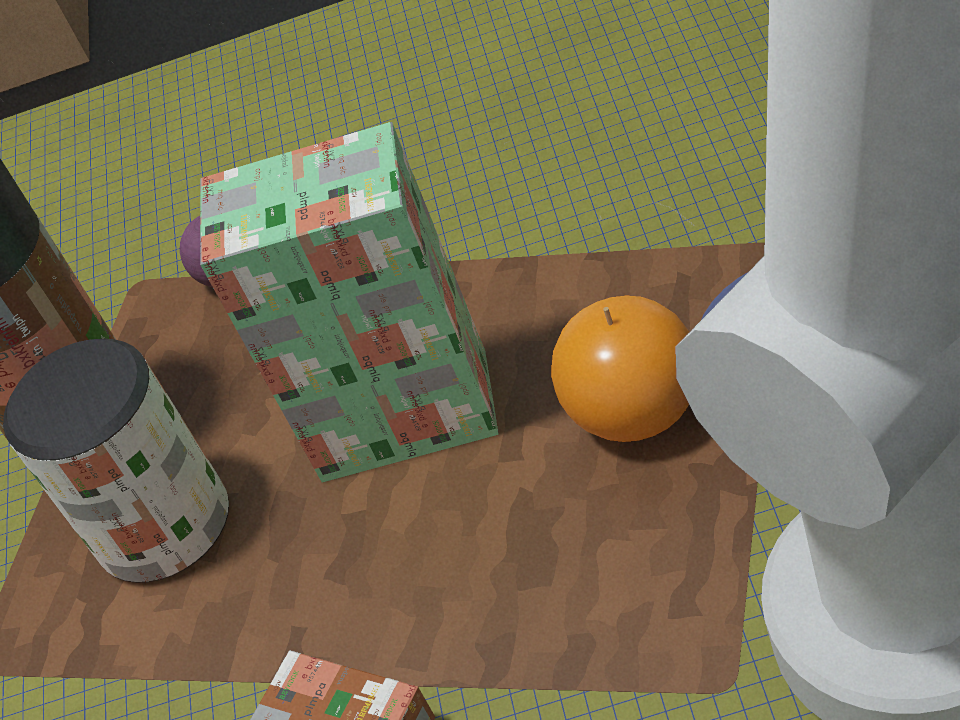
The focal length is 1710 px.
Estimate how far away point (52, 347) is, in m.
0.84
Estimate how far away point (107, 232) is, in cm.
106.3
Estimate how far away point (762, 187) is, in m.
0.93
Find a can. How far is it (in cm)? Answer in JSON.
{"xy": [117, 459], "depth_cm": 79.5}
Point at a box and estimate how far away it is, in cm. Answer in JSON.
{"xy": [347, 302], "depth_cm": 78.6}
